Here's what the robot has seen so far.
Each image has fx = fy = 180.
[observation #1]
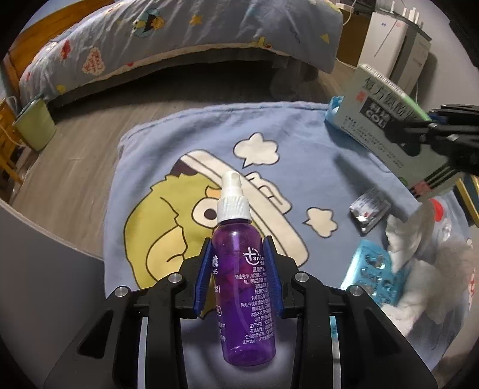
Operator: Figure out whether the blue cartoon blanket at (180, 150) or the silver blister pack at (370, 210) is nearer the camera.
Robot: silver blister pack
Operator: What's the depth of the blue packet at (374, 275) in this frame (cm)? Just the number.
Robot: 11.4
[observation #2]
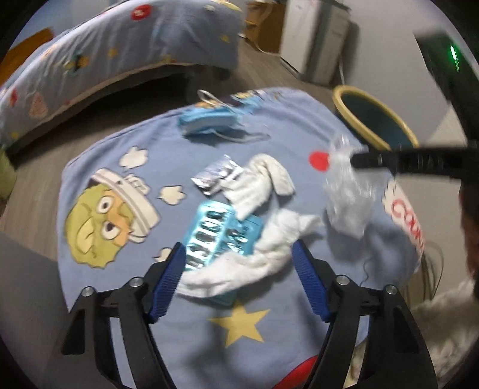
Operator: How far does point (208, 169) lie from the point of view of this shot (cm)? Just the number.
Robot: 22.1
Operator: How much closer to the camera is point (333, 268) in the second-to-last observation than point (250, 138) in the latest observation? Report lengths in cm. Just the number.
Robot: 13.4
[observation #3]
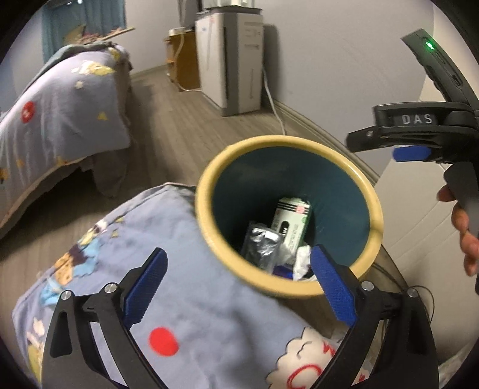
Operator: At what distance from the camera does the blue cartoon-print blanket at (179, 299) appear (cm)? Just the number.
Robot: 16.9
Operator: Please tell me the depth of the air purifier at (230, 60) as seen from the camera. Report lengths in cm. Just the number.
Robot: 68.3
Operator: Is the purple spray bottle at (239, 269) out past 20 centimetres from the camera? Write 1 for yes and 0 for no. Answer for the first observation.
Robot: 0
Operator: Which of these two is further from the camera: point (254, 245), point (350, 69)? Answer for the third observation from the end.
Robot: point (350, 69)
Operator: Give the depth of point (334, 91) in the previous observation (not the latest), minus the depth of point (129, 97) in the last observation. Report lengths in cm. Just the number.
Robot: -101.2
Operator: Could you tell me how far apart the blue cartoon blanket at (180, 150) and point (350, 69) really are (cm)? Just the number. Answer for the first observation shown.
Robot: 153.6
